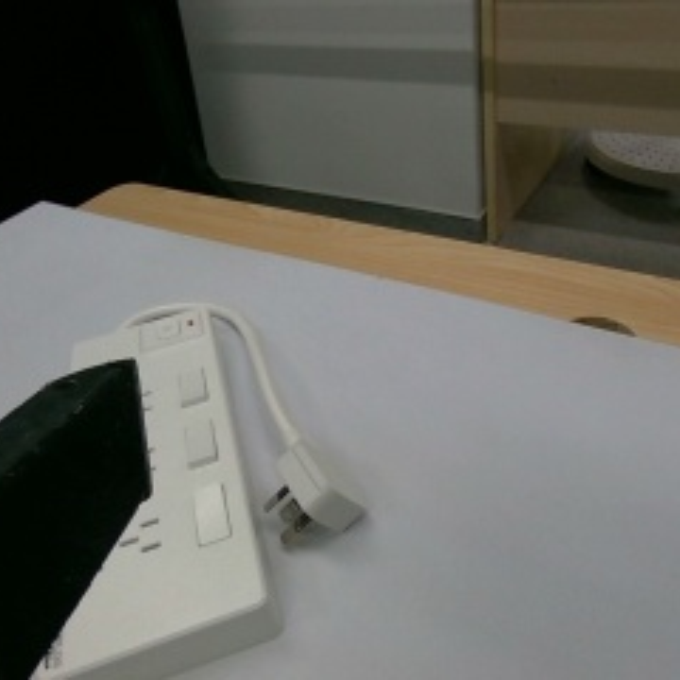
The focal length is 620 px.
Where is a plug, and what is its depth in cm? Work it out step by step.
Position in the image: (315, 502)
Edges: (278, 469), (340, 531)
Span in pixels = √((340 - 278)² + (531 - 469)²) = 88 px
Real span ≈ 3.8 cm
Depth = focal length × real span / span in pixels = 620 × 3.8 / 88 = 26.8 cm
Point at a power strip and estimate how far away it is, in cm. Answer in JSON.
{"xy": [179, 604], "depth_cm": 23.3}
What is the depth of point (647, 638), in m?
0.226
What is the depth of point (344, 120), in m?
1.589
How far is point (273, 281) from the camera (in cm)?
45.1
